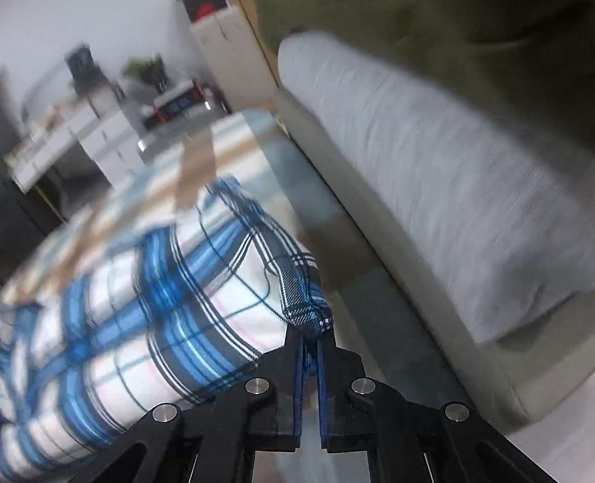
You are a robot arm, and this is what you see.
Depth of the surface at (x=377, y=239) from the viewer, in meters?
It's about 0.172m away.

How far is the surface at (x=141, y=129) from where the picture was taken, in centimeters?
Close to 139.4cm.

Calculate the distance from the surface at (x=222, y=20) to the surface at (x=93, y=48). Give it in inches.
About 36.6in.

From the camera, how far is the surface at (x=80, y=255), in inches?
About 14.3in from the camera.

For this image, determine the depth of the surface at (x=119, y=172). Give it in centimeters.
144.6cm or so.

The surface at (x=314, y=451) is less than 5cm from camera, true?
No.

